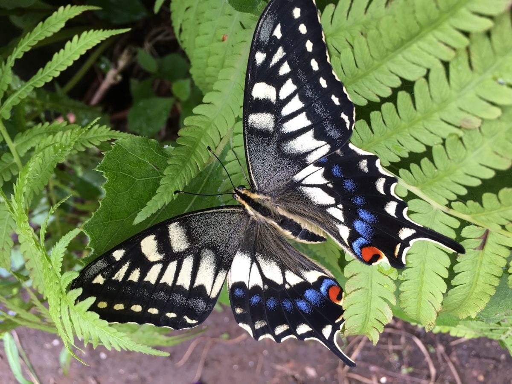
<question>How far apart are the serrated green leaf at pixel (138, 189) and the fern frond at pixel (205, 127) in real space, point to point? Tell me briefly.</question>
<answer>About 33 millimeters, straight-line.</answer>
